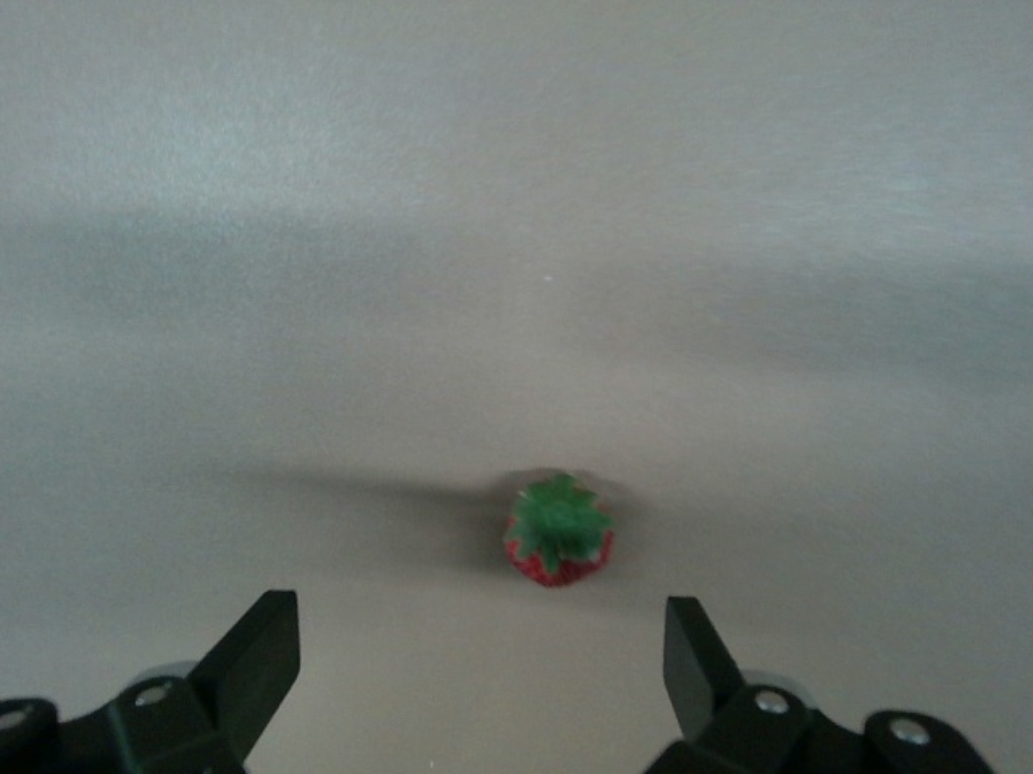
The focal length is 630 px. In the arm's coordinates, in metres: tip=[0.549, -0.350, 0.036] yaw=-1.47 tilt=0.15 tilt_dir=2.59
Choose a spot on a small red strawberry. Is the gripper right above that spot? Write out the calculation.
Small red strawberry: pixel (557, 539)
Going straight down, the gripper lands at: (500, 561)
Error right in the image ≈ 0.019 m
Error up in the image ≈ 0.014 m
Image right, in the arm's axes = (cos(yaw), sin(yaw)) = (cos(-1.47), sin(-1.47)) = (0.101, -0.995)
Image up, in the arm's axes = (-sin(yaw), cos(yaw)) = (0.995, 0.101)
Move = error right · image right + error up · image up = 0.019 · (0.101, -0.995) + 0.014 · (0.995, 0.101) = (0.016, -0.017) m
Target = tip + move = (0.549, -0.350) + (0.016, -0.017) = (0.565, -0.367) m
Distance to move = √(0.016² + (-0.017)²) = 0.023 m
Lined up (within 0.02 m)? 0.023 ≥ 0.02, so no
